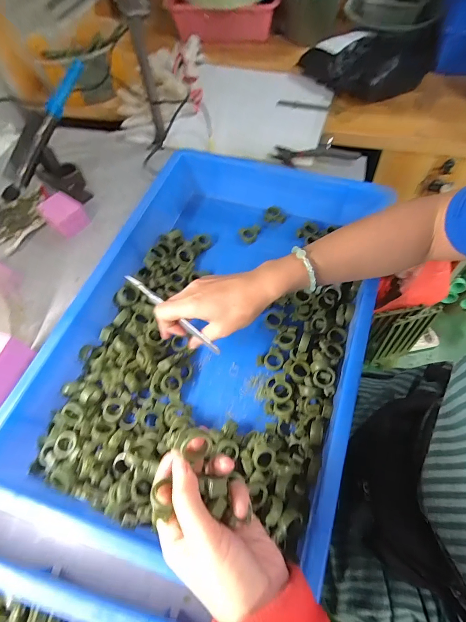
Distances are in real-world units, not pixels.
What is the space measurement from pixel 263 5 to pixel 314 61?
211mm

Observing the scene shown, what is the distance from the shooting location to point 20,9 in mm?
998

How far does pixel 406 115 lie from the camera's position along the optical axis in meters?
0.728

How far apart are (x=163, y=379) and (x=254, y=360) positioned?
124 millimetres

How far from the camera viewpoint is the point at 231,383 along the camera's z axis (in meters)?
0.416

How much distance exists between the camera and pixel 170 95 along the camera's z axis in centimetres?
80.2

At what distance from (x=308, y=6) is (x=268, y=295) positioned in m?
1.040

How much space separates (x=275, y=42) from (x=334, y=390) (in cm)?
104.8

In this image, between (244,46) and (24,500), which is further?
(244,46)

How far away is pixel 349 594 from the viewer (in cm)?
36.4

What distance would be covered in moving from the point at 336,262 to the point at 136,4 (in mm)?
607

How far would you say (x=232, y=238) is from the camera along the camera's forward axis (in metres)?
0.551

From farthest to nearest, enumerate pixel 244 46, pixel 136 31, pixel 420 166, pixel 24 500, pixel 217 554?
1. pixel 244 46
2. pixel 420 166
3. pixel 136 31
4. pixel 24 500
5. pixel 217 554

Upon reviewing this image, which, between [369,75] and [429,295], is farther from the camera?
[429,295]

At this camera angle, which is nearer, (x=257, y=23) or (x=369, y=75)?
(x=369, y=75)

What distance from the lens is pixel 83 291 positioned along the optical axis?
0.440 metres

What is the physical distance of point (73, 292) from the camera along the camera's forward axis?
1.800 ft

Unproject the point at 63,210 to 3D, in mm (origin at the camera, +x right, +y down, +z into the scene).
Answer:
(-305, -176, 627)

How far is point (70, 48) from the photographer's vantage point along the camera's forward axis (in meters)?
0.904

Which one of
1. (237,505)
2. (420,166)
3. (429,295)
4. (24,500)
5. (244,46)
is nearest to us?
(237,505)

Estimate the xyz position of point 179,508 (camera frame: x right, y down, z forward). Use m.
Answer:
(-0.037, 0.142, 0.209)

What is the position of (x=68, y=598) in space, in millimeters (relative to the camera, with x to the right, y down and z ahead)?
(-142, 251, 253)

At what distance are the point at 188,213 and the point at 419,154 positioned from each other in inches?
20.94
